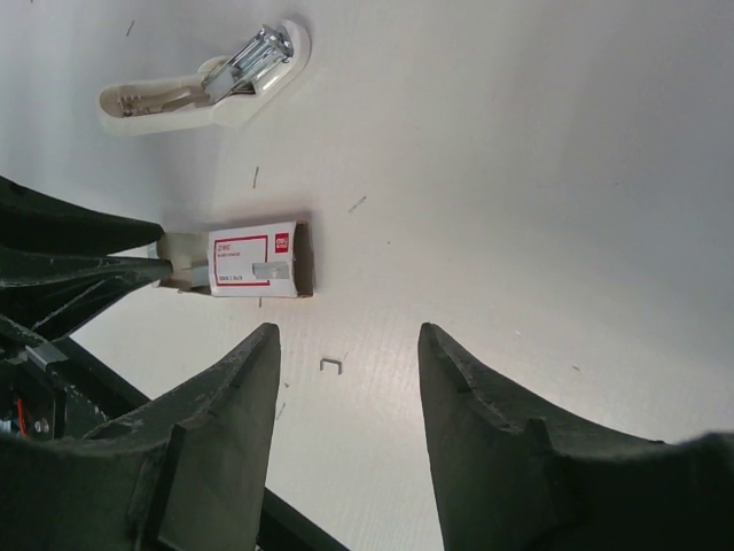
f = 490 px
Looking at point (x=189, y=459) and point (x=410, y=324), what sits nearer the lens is point (x=189, y=459).
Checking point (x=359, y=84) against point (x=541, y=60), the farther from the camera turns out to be point (x=359, y=84).
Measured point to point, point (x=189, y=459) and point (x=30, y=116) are 19.4 in apart.
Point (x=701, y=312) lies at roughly 6.4 in from the camera.
